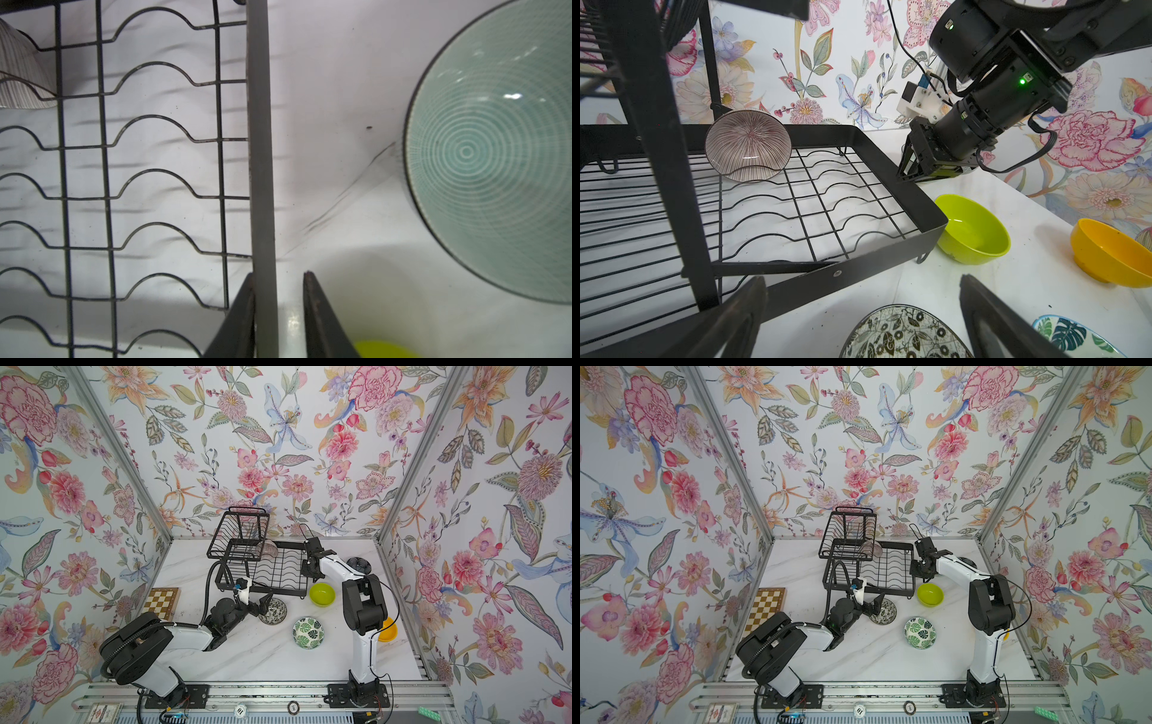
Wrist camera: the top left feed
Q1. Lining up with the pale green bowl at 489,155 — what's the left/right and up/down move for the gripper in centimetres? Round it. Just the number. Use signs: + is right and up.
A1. (13, 4)

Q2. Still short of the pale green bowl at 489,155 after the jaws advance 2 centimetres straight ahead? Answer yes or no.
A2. yes

